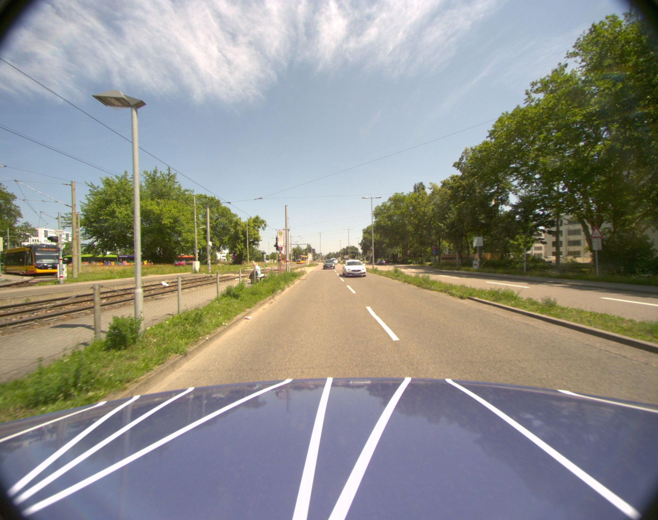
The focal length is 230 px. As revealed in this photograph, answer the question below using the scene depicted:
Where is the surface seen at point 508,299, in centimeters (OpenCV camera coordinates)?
(567, 117, 734)

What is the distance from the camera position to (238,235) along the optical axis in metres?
55.1

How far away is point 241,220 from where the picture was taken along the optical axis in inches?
2193

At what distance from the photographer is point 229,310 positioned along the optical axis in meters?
6.77

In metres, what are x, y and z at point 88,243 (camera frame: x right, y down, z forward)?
(-45.70, -3.58, 43.77)

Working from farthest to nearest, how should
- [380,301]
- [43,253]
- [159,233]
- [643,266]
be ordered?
[159,233] > [43,253] > [643,266] > [380,301]

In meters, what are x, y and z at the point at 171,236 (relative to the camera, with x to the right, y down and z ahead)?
(-30.75, -5.07, 44.90)

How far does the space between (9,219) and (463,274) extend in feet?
263

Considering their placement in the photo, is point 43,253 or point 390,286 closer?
point 390,286

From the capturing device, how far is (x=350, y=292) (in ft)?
36.2

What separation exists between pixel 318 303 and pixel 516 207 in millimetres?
19787

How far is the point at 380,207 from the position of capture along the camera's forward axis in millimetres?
66354

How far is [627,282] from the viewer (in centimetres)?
1225

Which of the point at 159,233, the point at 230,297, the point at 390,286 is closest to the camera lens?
the point at 230,297

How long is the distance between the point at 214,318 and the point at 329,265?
99.4 feet

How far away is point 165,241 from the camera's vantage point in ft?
147

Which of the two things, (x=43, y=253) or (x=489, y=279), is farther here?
(x=43, y=253)

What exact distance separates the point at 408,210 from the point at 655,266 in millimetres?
44396

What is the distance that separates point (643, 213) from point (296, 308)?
88.8 feet

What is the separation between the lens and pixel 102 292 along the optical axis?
38.3ft

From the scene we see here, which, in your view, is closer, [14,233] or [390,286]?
[390,286]

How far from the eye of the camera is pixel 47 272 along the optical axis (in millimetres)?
24785

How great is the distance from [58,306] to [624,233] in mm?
32364
